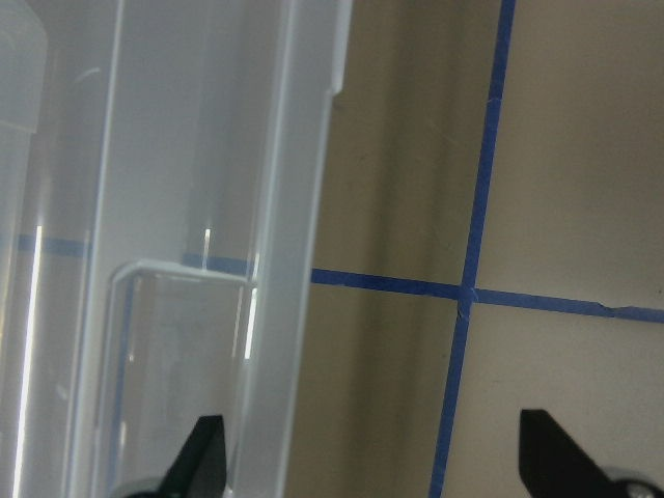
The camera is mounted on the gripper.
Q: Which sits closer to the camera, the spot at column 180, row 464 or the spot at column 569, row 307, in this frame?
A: The spot at column 180, row 464.
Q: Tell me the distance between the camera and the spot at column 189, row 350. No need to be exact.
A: About 32 centimeters.
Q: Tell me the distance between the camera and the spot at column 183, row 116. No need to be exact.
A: About 31 centimeters.
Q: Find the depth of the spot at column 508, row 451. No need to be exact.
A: About 35 centimeters.
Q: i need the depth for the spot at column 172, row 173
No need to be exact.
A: About 31 centimeters.
